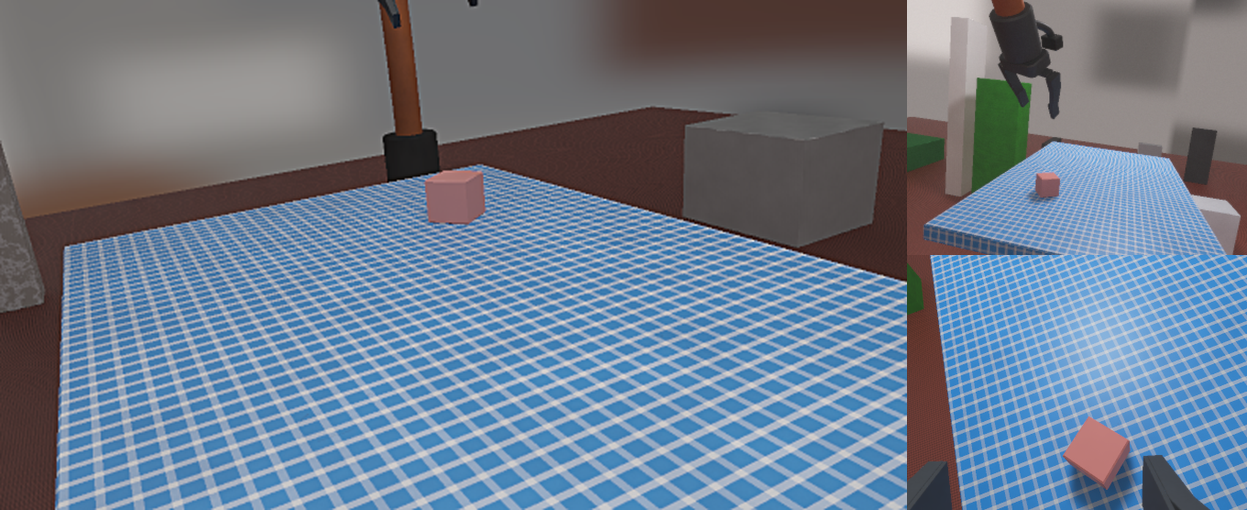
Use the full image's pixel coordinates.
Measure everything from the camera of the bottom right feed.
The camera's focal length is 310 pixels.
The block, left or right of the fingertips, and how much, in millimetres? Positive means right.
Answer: +35
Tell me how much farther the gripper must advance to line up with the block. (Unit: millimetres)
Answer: 148
